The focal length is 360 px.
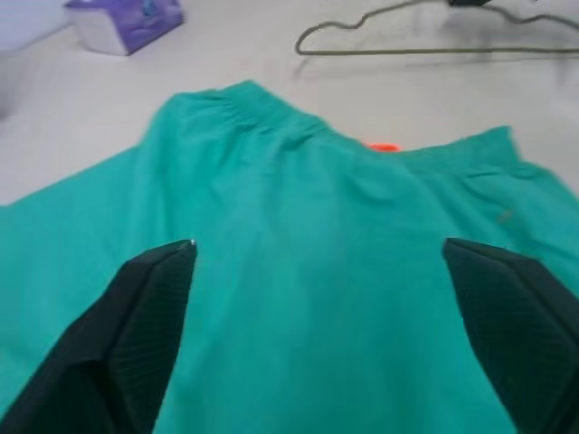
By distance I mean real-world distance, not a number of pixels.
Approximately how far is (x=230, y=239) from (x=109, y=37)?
42.1 cm

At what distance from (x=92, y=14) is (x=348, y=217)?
1.575ft

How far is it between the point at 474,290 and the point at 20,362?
0.217 m

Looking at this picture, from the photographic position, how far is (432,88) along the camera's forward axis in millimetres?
316

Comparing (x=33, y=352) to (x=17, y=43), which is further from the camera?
(x=17, y=43)

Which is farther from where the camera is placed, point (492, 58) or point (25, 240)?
point (492, 58)

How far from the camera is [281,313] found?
17.0cm

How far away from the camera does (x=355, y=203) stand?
21.4cm

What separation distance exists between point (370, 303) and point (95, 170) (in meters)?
0.246

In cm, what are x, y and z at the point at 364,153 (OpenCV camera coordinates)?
(5.0, -4.4, 24.0)

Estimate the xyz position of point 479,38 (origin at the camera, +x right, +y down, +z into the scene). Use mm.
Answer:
(195, -187, 363)

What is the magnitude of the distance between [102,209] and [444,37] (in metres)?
0.373

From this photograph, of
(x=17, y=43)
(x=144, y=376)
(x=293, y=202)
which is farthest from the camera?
(x=17, y=43)

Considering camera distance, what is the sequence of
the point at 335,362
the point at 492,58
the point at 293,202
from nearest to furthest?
1. the point at 335,362
2. the point at 293,202
3. the point at 492,58

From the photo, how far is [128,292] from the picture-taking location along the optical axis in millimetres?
68

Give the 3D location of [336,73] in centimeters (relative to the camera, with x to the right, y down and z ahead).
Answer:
(4.6, -14.7, 36.0)

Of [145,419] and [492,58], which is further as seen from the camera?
[492,58]

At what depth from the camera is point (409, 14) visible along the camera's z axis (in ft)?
1.402

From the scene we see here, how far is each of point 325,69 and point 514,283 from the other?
34.4 centimetres

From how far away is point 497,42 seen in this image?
1.149ft

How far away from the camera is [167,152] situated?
0.263 m

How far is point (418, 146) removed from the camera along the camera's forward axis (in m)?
0.267

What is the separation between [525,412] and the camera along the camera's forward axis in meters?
0.068
